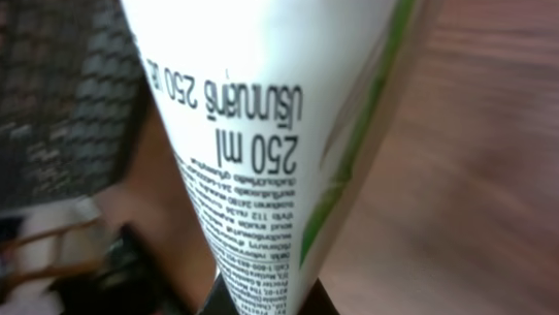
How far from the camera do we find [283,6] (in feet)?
0.157

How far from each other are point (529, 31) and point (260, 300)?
308 mm

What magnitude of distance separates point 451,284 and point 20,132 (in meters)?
0.538

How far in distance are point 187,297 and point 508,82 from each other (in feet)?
1.619

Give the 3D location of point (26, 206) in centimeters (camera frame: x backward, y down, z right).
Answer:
(-50.2, 7.5, -39.3)

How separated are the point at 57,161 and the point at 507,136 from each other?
1.891 ft

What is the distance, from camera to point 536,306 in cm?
26.2

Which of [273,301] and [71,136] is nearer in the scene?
[273,301]

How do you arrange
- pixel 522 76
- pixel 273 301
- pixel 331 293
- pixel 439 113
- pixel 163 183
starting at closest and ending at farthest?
pixel 273 301 < pixel 522 76 < pixel 439 113 < pixel 331 293 < pixel 163 183

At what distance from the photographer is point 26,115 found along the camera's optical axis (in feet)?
1.410

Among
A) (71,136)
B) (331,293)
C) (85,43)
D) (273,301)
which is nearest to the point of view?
(273,301)

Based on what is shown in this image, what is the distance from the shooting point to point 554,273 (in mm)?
256

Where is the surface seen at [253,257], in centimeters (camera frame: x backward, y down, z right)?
(-6.2, 1.8, -0.5)

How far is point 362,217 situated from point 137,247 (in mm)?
416

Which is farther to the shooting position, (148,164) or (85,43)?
(148,164)

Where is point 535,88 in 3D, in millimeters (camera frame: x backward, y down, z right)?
(-262, -54, 198)

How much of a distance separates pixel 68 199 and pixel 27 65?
0.248 metres

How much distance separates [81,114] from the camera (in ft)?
1.613

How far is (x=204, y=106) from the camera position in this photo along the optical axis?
0.172ft

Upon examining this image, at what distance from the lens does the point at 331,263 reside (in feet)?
1.207

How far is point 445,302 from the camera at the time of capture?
300 millimetres

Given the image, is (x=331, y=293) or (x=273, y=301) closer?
(x=273, y=301)

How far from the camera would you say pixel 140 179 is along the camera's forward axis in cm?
60.5
